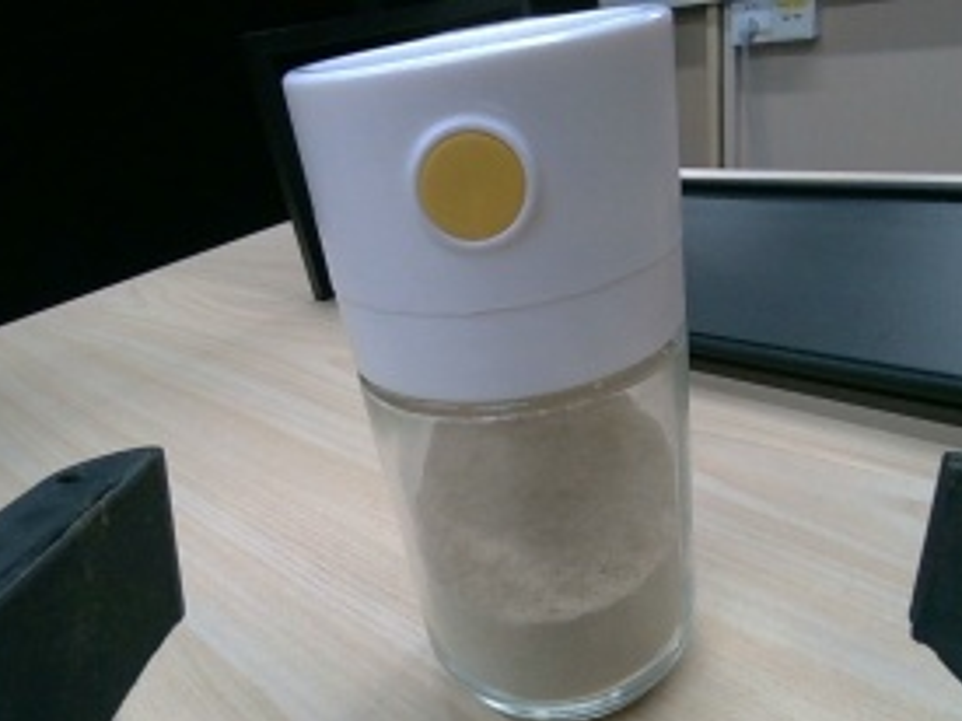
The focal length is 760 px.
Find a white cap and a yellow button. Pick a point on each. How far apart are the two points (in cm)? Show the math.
White cap: pixel (491, 131), depth ≈ 10.4 cm
Yellow button: pixel (470, 183), depth ≈ 10.8 cm
Gap in the image plane ≈ 0.7 cm
Depth gap = 10.8 − 10.4 = 0.4 cm
Distance = √(gap in the image plane² + depth gap²) = √(0.7² + 0.4²) = 0.8 cm
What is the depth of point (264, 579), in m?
0.23
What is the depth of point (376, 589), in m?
0.22
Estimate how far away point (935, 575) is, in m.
0.09
